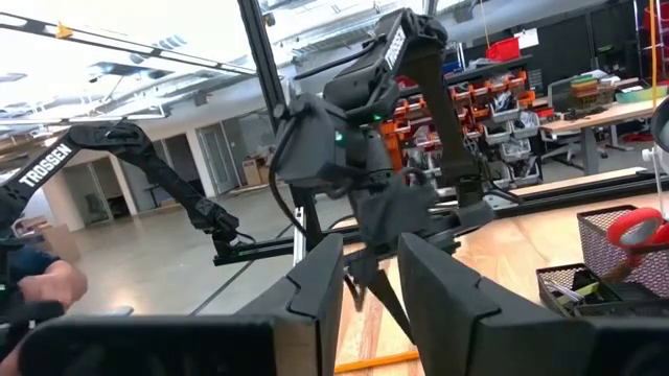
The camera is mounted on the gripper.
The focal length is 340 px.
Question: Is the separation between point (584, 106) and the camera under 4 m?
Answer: yes

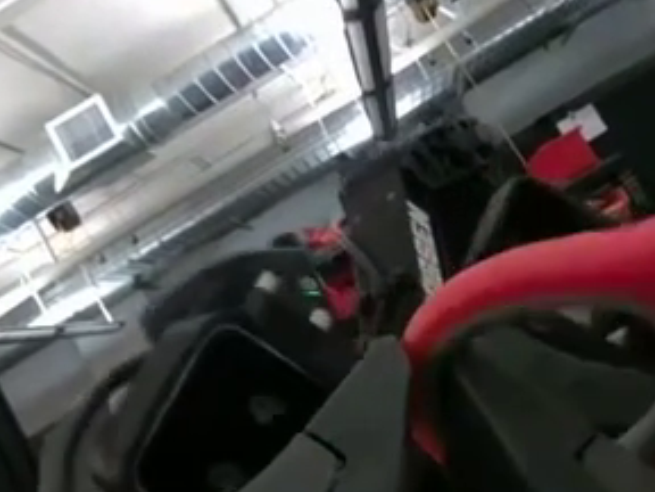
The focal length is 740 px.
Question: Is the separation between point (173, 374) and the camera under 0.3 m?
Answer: yes

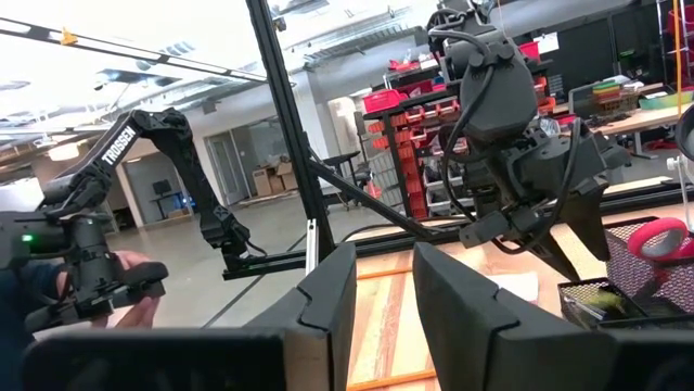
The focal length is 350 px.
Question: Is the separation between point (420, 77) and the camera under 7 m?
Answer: yes

